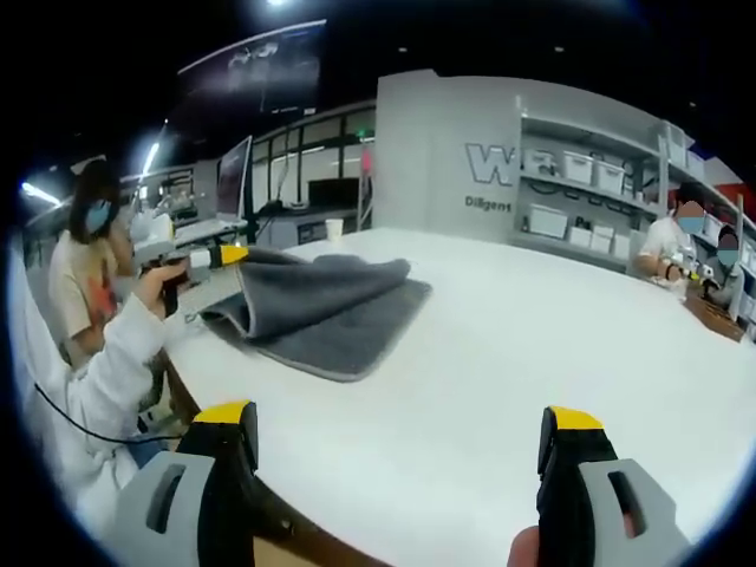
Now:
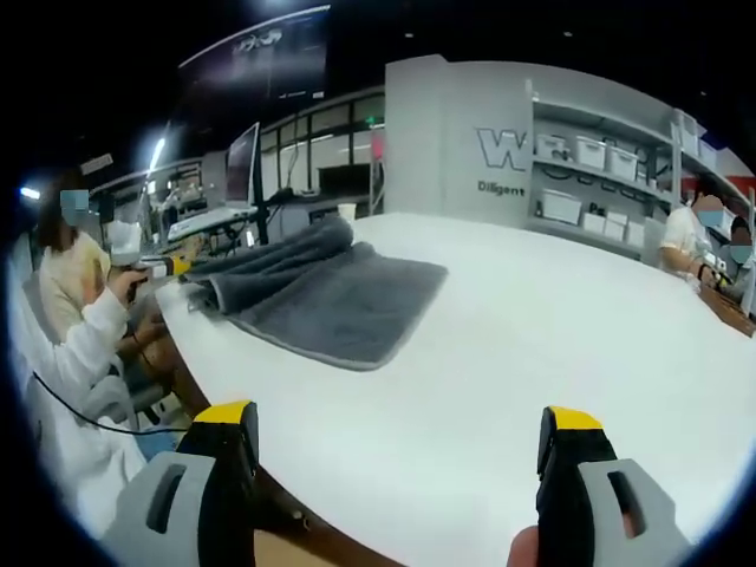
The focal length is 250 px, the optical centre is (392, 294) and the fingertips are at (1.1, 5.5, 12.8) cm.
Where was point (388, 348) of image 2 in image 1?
[374, 360]
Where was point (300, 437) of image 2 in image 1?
[290, 444]
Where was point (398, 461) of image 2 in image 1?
[383, 466]
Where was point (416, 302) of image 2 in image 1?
[401, 316]
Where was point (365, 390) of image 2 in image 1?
[352, 400]
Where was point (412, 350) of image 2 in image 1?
[399, 361]
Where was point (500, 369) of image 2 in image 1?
[482, 381]
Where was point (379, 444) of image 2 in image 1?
[365, 451]
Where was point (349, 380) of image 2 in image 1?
[336, 391]
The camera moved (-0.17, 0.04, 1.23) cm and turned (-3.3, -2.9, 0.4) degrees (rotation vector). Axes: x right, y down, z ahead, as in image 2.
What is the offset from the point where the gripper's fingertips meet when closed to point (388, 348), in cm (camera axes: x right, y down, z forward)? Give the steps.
Match in image 1: (374, 360)
Lens distortion: small
Without the rotation = (374, 360) rotated by (3.3, 2.9, -0.4) degrees = (387, 345)
Parallax in y = 345 − 348 = -3 px, too small to triangulate
Estimated depth ≈ 27.1 cm
Right of the camera = (x − centre x) × depth ÷ focal length = (388 − 392) × 27.1 ÷ 250 = -0.4 cm
Down from the camera = (y − centre y) × depth ÷ focal length = (348 − 294) × 27.1 ÷ 250 = 5.9 cm
From the fingertips = (right, down, depth) − fingertips = (-0.4, 5.9, 27.1) − (1.1, 5.5, 12.8) = (-1.5, 0.4, 14.3) cm
Is that point where the fingertips would close? no
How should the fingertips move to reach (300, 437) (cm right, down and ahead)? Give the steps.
Match in image 1: (290, 444)
Lens distortion: too large to triangulate
Estimated depth ≈ 16.8 cm
Right of the camera ≈ -7.4 cm
Down from the camera ≈ 11.5 cm
From the fingertips = (right, down, depth) − fingertips = (-7.4, 11.5, 16.8) − (1.1, 5.5, 12.8) = (-8.5, 6.0, 4.0) cm
Is that point where the fingertips would close? no
